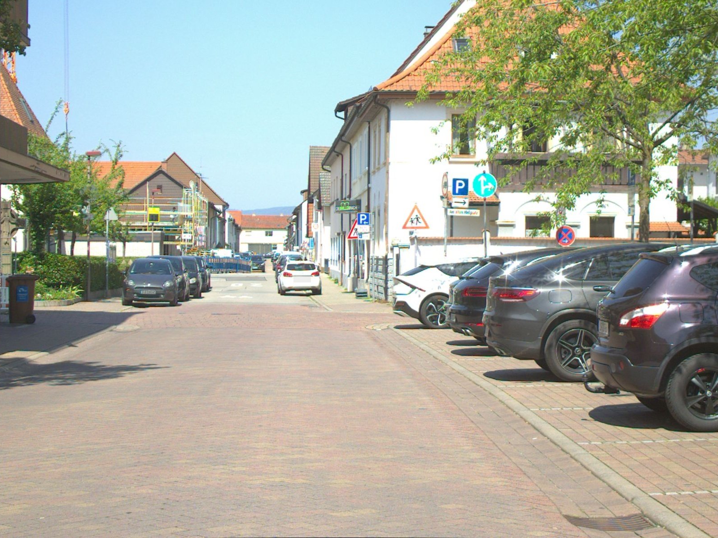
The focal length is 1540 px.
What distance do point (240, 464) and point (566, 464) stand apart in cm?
259

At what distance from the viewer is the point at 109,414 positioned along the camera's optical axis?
14.6 meters

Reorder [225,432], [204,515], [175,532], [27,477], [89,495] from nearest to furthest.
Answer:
[175,532] < [204,515] < [89,495] < [27,477] < [225,432]

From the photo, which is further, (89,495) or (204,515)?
(89,495)

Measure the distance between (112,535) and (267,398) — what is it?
7654 millimetres

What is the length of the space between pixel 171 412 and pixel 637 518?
19.8 feet

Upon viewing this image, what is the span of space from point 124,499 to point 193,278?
44262 millimetres

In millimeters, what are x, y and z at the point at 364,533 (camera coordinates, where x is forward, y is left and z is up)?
(8528, -30, -1460)

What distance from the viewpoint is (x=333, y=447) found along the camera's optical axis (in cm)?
1213

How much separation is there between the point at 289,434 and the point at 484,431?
1809 mm

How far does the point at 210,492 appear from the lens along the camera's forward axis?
381 inches

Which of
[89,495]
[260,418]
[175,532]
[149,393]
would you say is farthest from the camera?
[149,393]

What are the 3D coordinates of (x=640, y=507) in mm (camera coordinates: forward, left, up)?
(9797, -1785, -1504)

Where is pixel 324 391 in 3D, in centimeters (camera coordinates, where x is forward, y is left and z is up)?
(1676, 38, -133)

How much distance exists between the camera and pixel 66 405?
1552 cm

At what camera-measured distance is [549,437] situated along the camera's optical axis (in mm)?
13380

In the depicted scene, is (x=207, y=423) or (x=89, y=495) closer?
(x=89, y=495)

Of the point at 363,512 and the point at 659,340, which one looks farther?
the point at 659,340

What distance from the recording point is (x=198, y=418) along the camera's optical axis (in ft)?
46.0

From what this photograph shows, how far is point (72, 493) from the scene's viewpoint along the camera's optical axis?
968 cm

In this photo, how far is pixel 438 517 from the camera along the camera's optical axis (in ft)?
30.1

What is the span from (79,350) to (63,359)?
2229mm

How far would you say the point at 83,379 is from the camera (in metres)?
18.9
